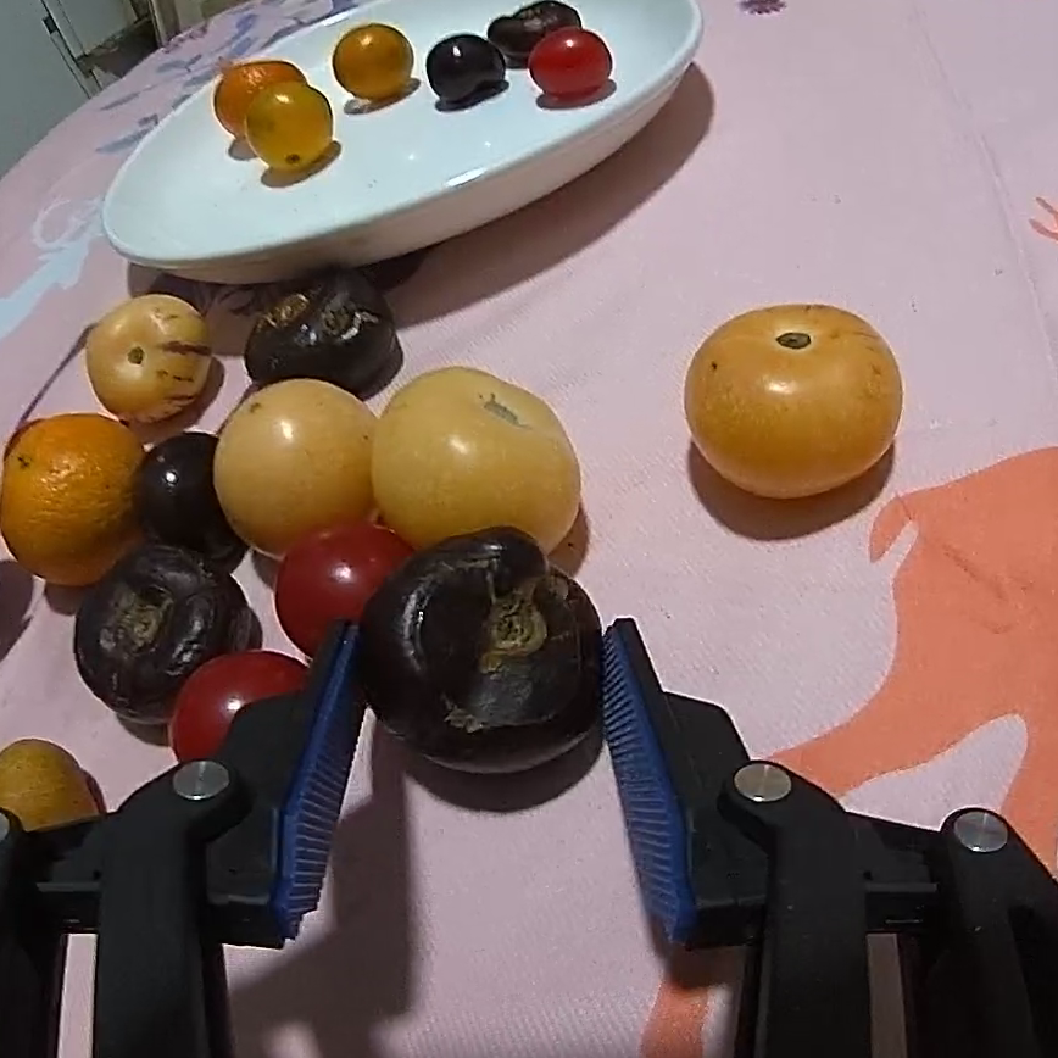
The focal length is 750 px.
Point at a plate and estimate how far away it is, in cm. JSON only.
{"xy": [185, 167], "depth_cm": 32.3}
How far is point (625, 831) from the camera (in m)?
0.11
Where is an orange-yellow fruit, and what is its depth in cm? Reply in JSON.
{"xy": [788, 393], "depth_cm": 12.9}
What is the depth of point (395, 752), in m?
0.13
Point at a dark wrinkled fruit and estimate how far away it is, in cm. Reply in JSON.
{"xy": [477, 640], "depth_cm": 11.3}
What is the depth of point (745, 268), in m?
0.19
